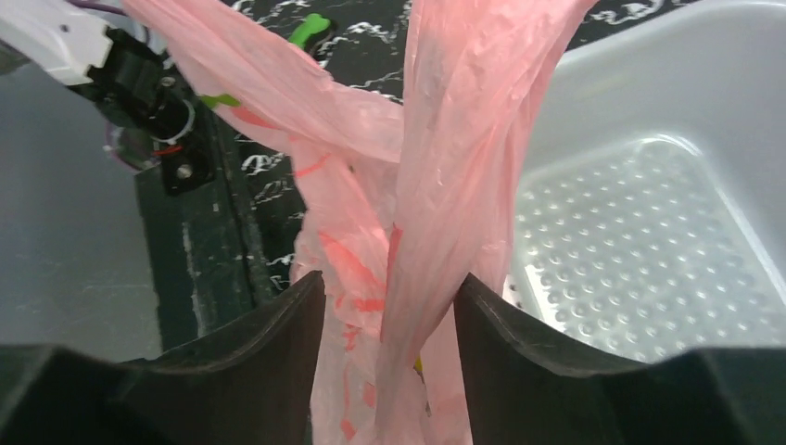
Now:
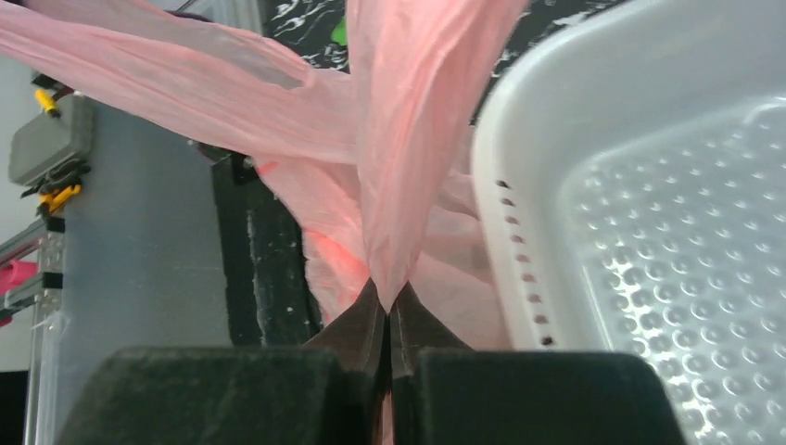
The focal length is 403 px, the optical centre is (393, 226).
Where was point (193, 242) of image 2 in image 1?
[112, 258]
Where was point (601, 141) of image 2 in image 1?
[534, 161]
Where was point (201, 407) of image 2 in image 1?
on the gripper
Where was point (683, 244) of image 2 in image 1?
[599, 245]
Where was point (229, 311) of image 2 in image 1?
[162, 331]
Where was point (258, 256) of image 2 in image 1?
[197, 270]
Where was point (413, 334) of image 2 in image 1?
on the gripper
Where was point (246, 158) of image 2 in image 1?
[182, 168]
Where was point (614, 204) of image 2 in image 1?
[545, 214]
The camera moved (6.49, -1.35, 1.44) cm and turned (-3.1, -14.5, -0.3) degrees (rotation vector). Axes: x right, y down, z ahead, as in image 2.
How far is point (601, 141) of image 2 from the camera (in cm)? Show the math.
In image 1: (534, 161)
Lens distortion: small
With the camera's turn undone = (534, 161) rotated by (3.1, 14.5, 0.3) degrees = (666, 129)
Disparity in x = 666 - 601 = 65 px
Pixels from centre = 666 - 393 = 273 px
Depth = (focal length * move right - pixels from centre * move ahead) / disparity = (403 * 6.49 - 273 * 1.44) / 65 = (2615.47 - 393.12) / 65 = 2222.35 / 65 = 34.2 cm
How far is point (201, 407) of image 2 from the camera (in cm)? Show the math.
In image 1: it moves with the camera, so can't triangulate
Depth by eye ≈ 3.1 cm
